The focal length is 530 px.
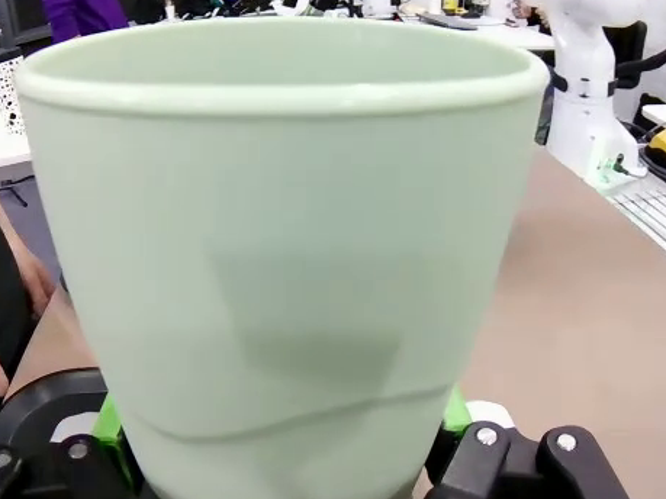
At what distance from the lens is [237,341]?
65mm

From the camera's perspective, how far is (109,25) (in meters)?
1.833

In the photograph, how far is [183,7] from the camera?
359.0 cm

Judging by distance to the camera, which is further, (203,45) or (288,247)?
(203,45)

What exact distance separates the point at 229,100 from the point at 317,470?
62mm

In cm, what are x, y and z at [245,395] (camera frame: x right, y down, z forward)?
(-1.2, 2.1, 7.1)

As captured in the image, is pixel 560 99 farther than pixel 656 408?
Yes

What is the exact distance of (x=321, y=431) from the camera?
0.253 feet

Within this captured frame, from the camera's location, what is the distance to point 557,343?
0.361 metres

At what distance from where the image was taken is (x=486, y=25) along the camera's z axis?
2203mm

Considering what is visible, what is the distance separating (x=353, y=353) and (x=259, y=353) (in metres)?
0.013

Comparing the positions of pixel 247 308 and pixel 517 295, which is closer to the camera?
pixel 247 308

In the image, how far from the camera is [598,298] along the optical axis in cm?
40.1

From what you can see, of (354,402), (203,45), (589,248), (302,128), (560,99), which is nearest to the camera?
(302,128)

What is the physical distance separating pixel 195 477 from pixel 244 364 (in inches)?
1.32

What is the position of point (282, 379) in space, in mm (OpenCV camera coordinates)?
(-7, 18, 70)

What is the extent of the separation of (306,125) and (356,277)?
20 mm

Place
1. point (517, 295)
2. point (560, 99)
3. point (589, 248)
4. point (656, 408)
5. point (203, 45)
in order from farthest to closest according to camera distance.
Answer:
point (560, 99) > point (589, 248) > point (517, 295) > point (656, 408) > point (203, 45)

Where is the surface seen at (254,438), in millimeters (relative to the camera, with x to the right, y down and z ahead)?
(-12, 29, 76)

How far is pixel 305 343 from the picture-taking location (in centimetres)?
6.6

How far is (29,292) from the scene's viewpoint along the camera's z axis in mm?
480

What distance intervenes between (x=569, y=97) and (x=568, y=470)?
2.828 feet
